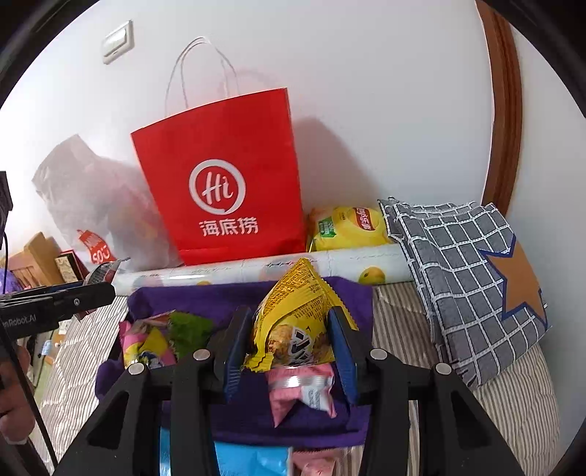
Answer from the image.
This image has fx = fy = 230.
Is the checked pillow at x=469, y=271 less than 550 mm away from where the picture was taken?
Yes
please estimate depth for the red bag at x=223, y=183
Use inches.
11.2 in
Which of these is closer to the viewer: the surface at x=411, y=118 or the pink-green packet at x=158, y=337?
The pink-green packet at x=158, y=337
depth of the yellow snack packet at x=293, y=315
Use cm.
10.6 cm
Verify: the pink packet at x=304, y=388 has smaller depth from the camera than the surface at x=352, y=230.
Yes
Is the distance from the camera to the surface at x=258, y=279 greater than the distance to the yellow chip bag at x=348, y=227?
No
